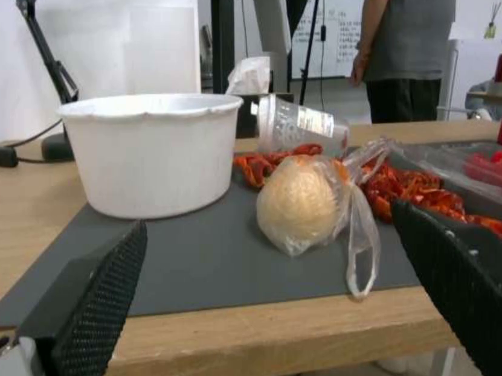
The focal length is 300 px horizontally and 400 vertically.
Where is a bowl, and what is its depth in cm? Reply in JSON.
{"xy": [151, 154], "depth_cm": 29.7}
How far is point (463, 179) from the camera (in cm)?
32.5
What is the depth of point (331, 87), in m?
2.660
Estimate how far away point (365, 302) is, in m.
0.210
